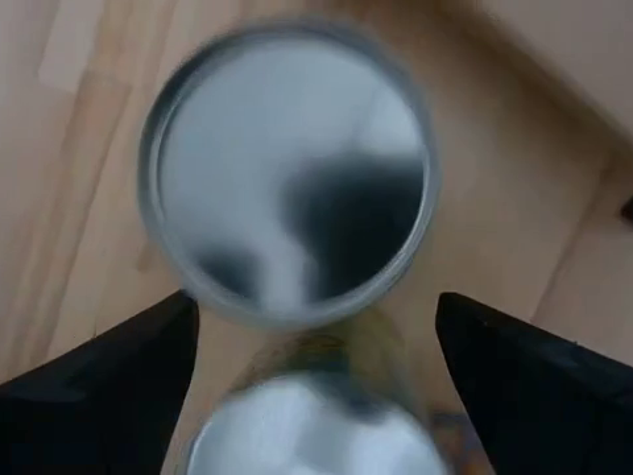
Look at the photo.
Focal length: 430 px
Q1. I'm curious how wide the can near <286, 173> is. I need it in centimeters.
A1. A grasp on the can near <286, 173> requires a jaw opening of about 6.3 cm.

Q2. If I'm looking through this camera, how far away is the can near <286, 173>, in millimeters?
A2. The can near <286, 173> sits 93 mm from the camera.

